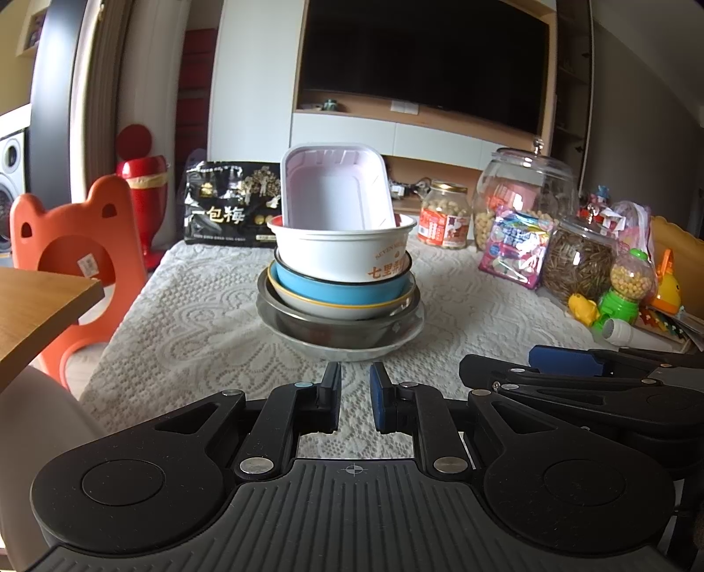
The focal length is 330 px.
Estimate the distance that separates the spot at pixel <485, 43> and the steel bowl at pixel <339, 328>. Report lengths in mm. 2277 mm
What's the depth of the pink-lined tray at pixel <337, 189> in this frame? Report lengths in mm. 377 mm
From this vantage point, how far off is the blue bowl at pixel <339, 293>? Report lengths in mm. 286 mm
Depth of the plate at pixel <352, 355> from the viewer? Report lengths in mm. 295 mm
closest to cam between the spot at pixel <612, 168> and the steel bowl at pixel <339, 328>? the steel bowl at pixel <339, 328>
Which is at less depth: the spot at pixel <156, 219> or the white bowl at pixel <343, 253>? the white bowl at pixel <343, 253>
